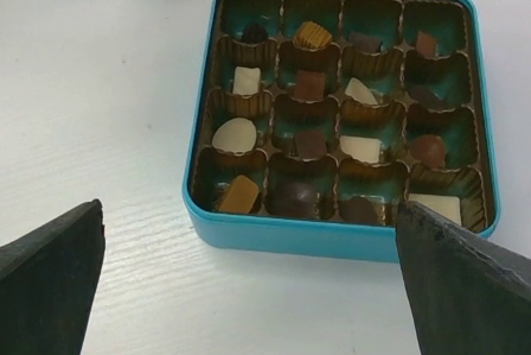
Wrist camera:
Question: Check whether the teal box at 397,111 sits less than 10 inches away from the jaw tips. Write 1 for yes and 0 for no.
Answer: 1

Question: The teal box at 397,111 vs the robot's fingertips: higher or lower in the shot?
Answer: higher

